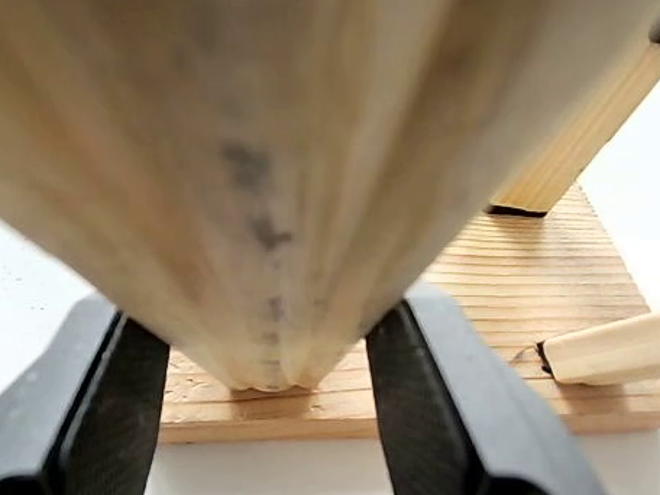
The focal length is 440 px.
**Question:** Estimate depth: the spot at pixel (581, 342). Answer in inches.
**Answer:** 6.5in, roughly.

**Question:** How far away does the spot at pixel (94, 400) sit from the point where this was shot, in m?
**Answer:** Approximately 0.058m.

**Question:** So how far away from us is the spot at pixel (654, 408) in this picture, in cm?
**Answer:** Close to 17.8cm.

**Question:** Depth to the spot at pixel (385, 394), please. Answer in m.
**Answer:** It's about 0.081m away.

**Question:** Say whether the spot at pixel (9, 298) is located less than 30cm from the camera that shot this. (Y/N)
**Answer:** Y

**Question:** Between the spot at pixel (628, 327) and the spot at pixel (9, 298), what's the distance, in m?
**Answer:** approx 0.231m

